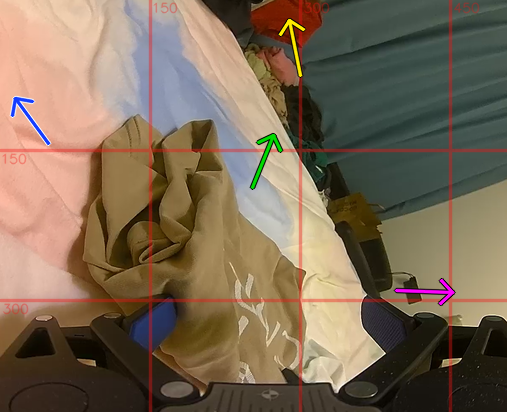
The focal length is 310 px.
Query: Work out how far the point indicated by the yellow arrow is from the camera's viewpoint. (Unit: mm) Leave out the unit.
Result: 1109
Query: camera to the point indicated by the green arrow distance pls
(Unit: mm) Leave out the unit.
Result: 611
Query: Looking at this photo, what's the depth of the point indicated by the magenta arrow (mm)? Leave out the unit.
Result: 1544
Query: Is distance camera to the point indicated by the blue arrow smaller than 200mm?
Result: Yes.
